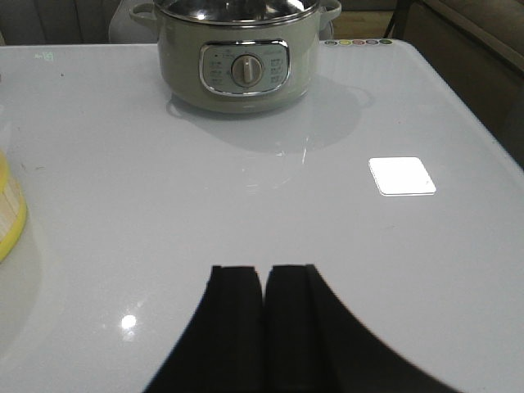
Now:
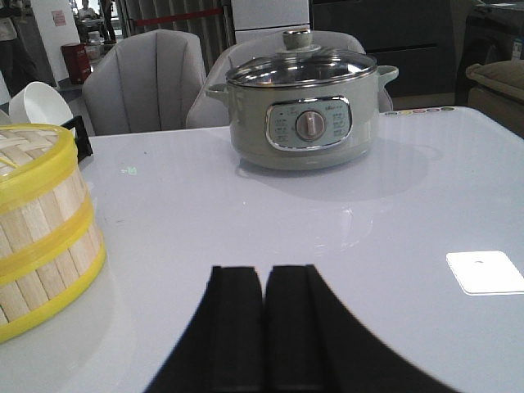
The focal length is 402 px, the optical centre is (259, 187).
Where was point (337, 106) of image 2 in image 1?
[276, 51]
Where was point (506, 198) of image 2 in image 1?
[424, 156]
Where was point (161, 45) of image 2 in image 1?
out of view
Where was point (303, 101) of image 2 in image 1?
[240, 43]
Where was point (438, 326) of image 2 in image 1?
[350, 292]
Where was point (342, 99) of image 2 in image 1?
[281, 43]
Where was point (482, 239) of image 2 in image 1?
[397, 201]
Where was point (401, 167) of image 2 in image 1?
[334, 113]
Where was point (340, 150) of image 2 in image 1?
[276, 96]
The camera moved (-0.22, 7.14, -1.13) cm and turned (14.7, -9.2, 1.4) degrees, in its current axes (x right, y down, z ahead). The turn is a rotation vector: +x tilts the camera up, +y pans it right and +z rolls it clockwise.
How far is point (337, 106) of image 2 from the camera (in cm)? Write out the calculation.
In image 1: (276, 51)
Lens distortion: small
Without the rotation = (276, 51) rotated by (-14.7, 9.2, -1.4) degrees = (337, 157)
Disparity in y = 157 − 106 = 51 px
Pixels from centre = 157 − 187 = -30 px
Depth = (focal length × move down − pixels from centre × move ahead) / disparity = (402 × 7.14 − (-30) × (-1.13)) / 51 = (2870.28 − 33.9) / 51 = 2836.38 / 51 = 55.6 cm
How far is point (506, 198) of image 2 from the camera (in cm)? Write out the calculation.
In image 1: (424, 156)
Lens distortion: small
Without the rotation = (424, 156) rotated by (-14.7, 9.2, -1.4) degrees = (509, 257)
Disparity in y = 257 − 198 = 59 px
Pixels from centre = 257 − 187 = 70 px
Depth = (focal length × move down − pixels from centre × move ahead) / disparity = (402 × 7.14 − 70 × (-1.13)) / 59 = (2870.28 − (-79.1)) / 59 = 2949.38 / 59 = 50.0 cm
